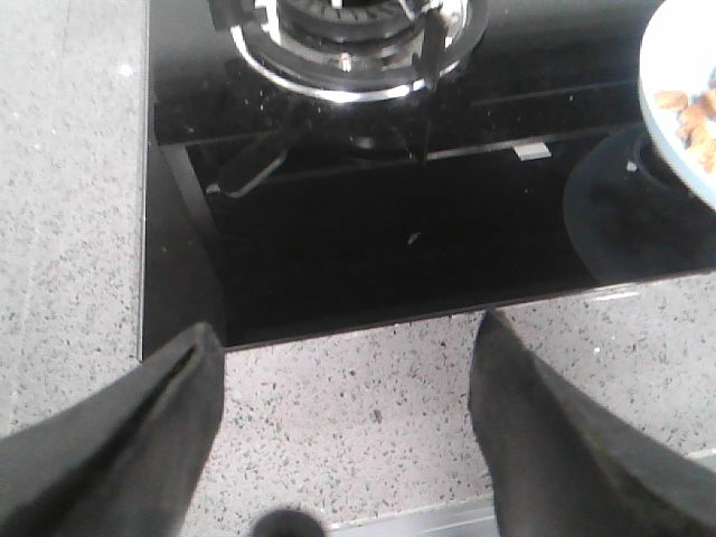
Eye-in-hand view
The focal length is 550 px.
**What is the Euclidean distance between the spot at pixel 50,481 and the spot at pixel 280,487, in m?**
Roughly 0.197 m.

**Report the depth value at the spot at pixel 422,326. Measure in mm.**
It's about 280 mm away.

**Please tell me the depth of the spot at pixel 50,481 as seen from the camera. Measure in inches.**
It's about 2.4 in away.

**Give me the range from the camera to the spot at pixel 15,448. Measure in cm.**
About 6.8 cm from the camera.

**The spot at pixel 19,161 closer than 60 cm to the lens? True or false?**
true

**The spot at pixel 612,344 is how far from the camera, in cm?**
About 27.5 cm.

